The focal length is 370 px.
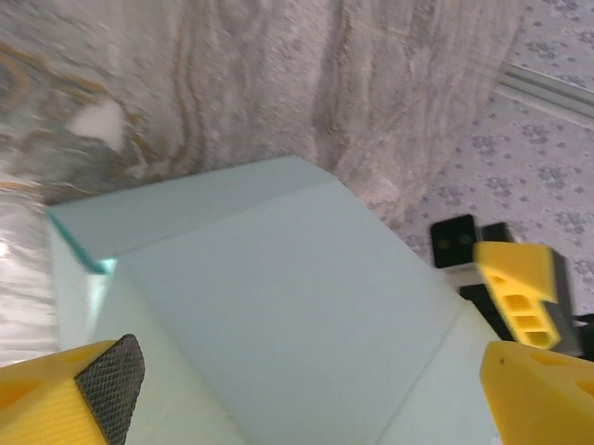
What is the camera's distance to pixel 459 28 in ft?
1.179

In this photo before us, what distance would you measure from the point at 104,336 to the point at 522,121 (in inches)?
30.35

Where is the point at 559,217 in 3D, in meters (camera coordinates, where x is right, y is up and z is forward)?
(0.449, 0.010, 0.628)

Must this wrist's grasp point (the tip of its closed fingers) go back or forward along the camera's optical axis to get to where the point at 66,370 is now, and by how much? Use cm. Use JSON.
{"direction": "back", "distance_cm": 2.1}

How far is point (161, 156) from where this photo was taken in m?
0.166

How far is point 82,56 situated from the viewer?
11.9 centimetres

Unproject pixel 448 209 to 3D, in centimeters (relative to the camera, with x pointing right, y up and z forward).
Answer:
(28.4, 2.5, 70.1)

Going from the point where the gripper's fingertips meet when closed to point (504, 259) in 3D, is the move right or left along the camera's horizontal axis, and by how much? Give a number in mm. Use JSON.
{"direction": "right", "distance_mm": 103}

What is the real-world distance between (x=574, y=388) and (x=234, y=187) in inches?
6.33

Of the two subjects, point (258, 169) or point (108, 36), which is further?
point (258, 169)

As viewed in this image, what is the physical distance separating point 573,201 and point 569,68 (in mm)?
222

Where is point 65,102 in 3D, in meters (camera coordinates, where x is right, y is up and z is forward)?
(-0.080, 0.041, 0.122)

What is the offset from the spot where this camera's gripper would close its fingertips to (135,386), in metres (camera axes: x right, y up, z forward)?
(-0.044, -0.007, 0.000)

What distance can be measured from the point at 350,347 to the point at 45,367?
106 mm

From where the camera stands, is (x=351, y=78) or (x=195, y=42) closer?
(x=195, y=42)

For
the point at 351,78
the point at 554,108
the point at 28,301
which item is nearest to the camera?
the point at 28,301

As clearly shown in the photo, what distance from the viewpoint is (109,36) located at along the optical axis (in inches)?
4.79

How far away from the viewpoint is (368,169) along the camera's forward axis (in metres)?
0.376

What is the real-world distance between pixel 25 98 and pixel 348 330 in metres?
0.143

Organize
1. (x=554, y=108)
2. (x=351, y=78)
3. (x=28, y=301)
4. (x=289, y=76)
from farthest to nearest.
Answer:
1. (x=554, y=108)
2. (x=351, y=78)
3. (x=289, y=76)
4. (x=28, y=301)

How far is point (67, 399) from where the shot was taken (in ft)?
0.222

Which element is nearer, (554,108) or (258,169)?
(258,169)

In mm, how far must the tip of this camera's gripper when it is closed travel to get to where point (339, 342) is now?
59

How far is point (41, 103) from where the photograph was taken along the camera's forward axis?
11.7 centimetres

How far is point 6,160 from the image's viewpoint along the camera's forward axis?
0.389ft

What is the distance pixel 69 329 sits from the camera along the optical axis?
164 millimetres

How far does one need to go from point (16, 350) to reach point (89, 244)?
80mm
